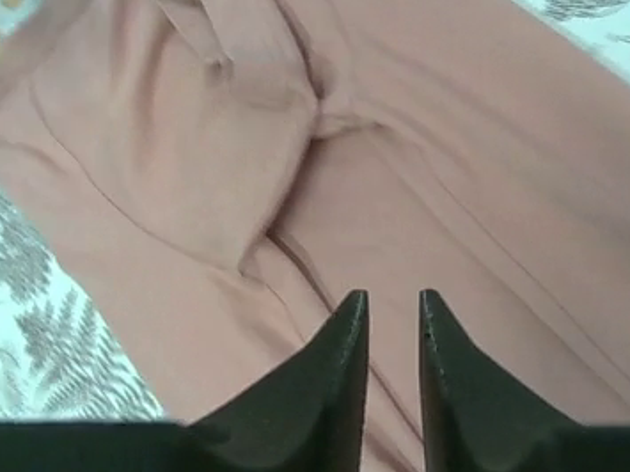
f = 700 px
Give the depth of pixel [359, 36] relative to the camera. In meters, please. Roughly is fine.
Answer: It's about 0.34 m away.
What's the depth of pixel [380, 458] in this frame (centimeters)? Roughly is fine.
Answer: Roughly 31 cm from the viewpoint.
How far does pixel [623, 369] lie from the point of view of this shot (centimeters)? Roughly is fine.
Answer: Roughly 26 cm.
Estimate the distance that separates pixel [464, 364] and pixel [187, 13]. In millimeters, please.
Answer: That's roughly 318 mm.
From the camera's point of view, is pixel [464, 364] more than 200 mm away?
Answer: No
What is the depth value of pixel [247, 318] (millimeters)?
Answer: Pixel [247, 318] sits about 356 mm away.
